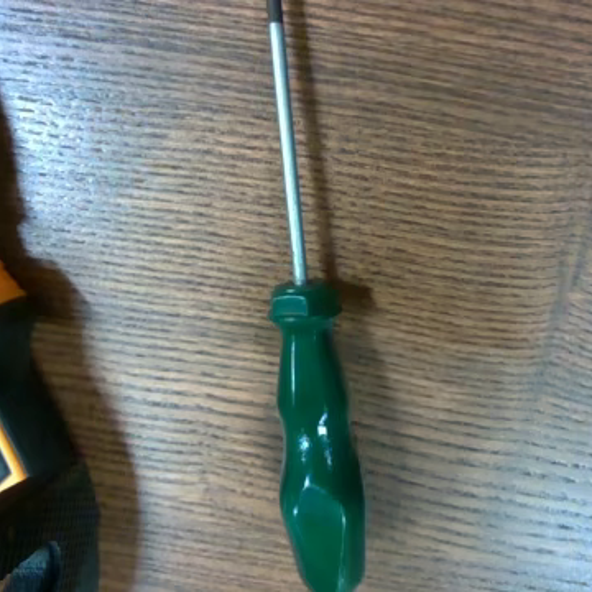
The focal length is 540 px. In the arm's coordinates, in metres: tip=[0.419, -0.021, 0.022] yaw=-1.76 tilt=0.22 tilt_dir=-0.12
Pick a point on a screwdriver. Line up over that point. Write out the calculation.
Screwdriver: at (323, 495)
Going straight down, the gripper lands at: (354, 437)
Offset right in the picture ≈ -0.007 m
Offset up in the picture ≈ -0.012 m
Picture right, in the arm's axes = (cos(yaw), sin(yaw)) = (cos(-1.76), sin(-1.76)) = (-0.188, -0.982)
Picture up, in the arm's axes = (-sin(yaw), cos(yaw)) = (0.982, -0.188)
Move = offset right × picture right + offset up × picture up = -0.007 × (-0.188, -0.982) + (-0.012) × (0.982, -0.188) = (-0.010, 0.009) m
Goal = tip + move = (0.419, -0.021) + (-0.010, 0.009) = (0.409, -0.012) m
Distance to move = √((-0.010)² + 0.009²) = 0.013 m
Lined up already (within 0.02 m)? 0.013 < 0.02, so yes
